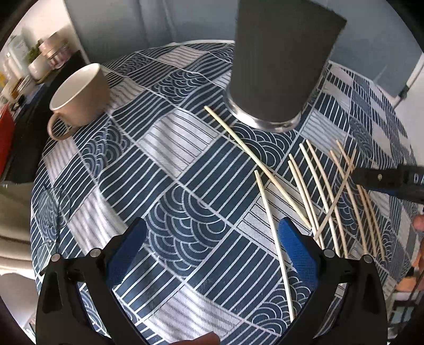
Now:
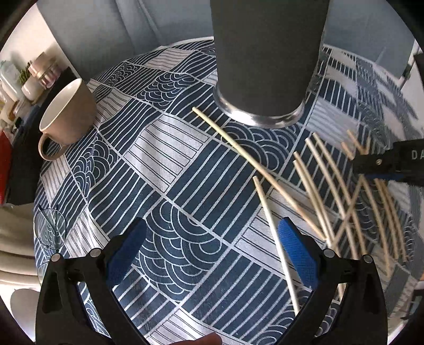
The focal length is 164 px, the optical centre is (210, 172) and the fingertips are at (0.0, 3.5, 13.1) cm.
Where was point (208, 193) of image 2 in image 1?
[216, 181]
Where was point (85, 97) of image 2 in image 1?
[100, 82]
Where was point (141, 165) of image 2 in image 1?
[155, 152]
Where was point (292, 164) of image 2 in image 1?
[286, 163]
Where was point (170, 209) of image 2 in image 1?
[182, 193]
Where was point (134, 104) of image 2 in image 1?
[148, 96]
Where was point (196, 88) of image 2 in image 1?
[208, 88]
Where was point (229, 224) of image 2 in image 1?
[232, 208]
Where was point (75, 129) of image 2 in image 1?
[86, 113]
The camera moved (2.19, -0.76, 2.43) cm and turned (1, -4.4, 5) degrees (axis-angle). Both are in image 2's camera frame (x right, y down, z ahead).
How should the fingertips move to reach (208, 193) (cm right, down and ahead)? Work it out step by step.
Match in image 1: (216, 181)
Lens distortion: small
With the camera's turn undone = (216, 181) rotated by (-1, 4.4, -5) degrees = (230, 183)
Disparity in x = 230 − 208 = 22 px
Pixels from centre = 230 − 210 = 20 px
Depth = (focal length × move right − pixels from centre × move ahead) / disparity = (164 × 2.19 − 20 × 2.43) / 22 = (359.16 − 48.6) / 22 = 310.56 / 22 = 14.1 cm
Right of the camera = (x − centre x) × depth / focal length = (208 − 210) × 14.1 / 164 = -0.2 cm
Down from the camera = (y − centre y) × depth / focal length = (193 − 172) × 14.1 / 164 = 1.8 cm
From the fingertips = (right, down, depth) − fingertips = (-0.2, 1.8, 14.1) − (0.0, 3.5, 13.1) = (-0.2, -1.7, 1.0) cm
Is that point where the fingertips would close? maybe
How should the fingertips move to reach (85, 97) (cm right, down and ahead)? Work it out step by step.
Match in image 1: (100, 82)
Lens distortion: too large to triangulate
Depth ≈ 16.3 cm
Right of the camera ≈ -17.9 cm
Down from the camera ≈ -10.7 cm
From the fingertips = (right, down, depth) − fingertips = (-17.9, -10.7, 16.3) − (0.0, 3.5, 13.1) = (-17.9, -14.2, 3.2) cm
Is that point where the fingertips would close? no
